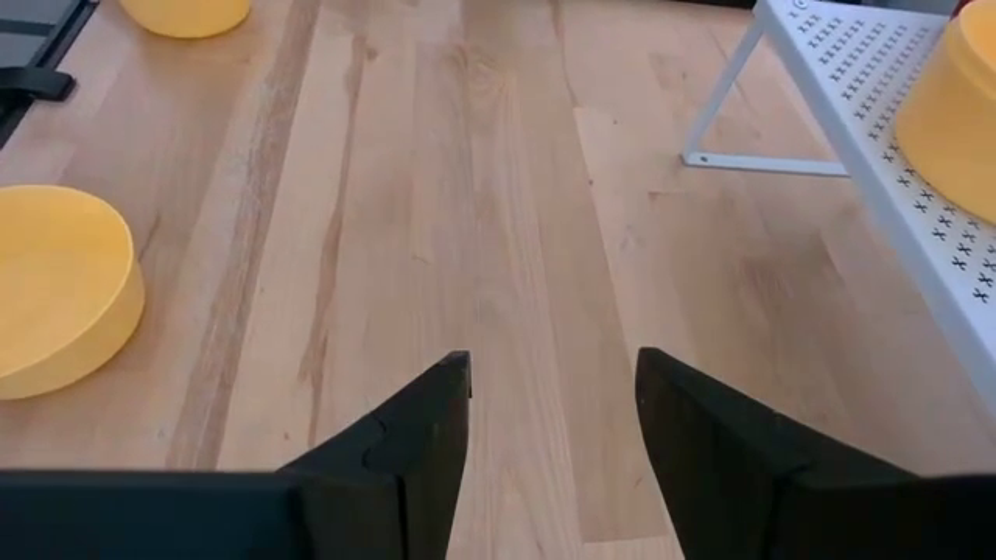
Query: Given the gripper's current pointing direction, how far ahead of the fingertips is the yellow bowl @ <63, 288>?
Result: 17.0 centimeters
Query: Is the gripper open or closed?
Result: It is open.
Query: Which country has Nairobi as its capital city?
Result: Kenya
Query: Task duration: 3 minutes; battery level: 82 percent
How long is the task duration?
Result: The task duration is 3 minutes.
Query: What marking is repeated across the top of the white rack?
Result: It has rows of small x-shaped holes.
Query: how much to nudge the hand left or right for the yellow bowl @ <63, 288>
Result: 26.2 centimeters left
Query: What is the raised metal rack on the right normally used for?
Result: It is normally used as a shelf for holding or storing things.
